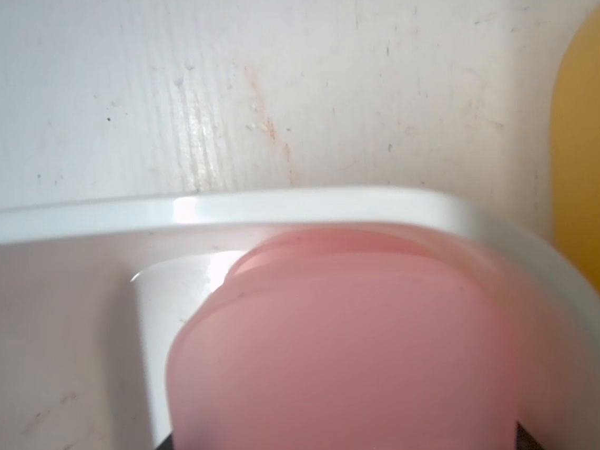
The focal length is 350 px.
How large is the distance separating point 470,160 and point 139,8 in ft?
0.39

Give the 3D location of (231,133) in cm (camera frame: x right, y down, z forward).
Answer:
(-2.2, -2.9, 12.6)

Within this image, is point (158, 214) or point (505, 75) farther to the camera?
point (505, 75)

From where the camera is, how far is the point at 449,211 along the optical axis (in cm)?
5.7

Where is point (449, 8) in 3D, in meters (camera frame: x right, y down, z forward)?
(0.049, -0.065, 0.110)

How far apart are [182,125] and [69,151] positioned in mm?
41

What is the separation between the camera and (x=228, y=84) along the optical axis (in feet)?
0.41

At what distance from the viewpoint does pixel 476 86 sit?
11.1 cm

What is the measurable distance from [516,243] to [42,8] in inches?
6.30

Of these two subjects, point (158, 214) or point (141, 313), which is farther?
point (141, 313)

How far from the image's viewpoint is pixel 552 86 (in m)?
0.11

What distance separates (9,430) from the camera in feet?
0.37

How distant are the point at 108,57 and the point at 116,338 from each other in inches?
3.56

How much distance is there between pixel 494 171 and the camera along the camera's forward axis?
4.42 inches

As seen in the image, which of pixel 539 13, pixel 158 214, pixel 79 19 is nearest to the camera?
pixel 158 214

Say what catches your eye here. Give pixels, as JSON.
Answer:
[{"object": "held pink case", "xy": [344, 400]}]

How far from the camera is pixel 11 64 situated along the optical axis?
13.6cm

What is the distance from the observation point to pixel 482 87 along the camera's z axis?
4.35 inches
